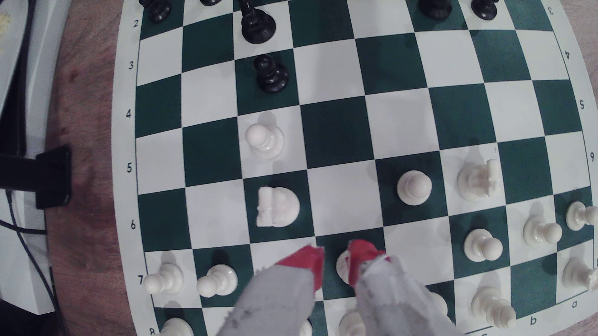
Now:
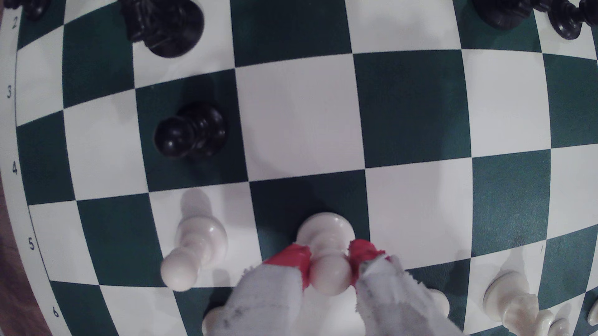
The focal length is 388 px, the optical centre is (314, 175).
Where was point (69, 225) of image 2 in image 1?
[172, 146]
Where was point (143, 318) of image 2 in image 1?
[217, 210]
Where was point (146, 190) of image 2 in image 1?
[236, 115]
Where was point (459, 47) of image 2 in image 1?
[413, 31]
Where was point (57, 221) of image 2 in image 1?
[162, 144]
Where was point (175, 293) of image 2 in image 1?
[246, 184]
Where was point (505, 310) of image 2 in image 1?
[471, 180]
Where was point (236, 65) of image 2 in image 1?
[294, 47]
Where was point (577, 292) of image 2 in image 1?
[544, 194]
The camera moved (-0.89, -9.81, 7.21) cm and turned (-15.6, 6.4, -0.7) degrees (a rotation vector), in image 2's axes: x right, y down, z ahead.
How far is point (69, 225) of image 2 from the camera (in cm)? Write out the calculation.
Match in image 1: (172, 146)
Lens distortion: too large to triangulate
Depth ≈ 12.6 cm
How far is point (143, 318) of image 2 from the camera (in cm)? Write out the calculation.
Match in image 1: (217, 210)
Lens distortion: too large to triangulate
Depth ≈ 13.4 cm
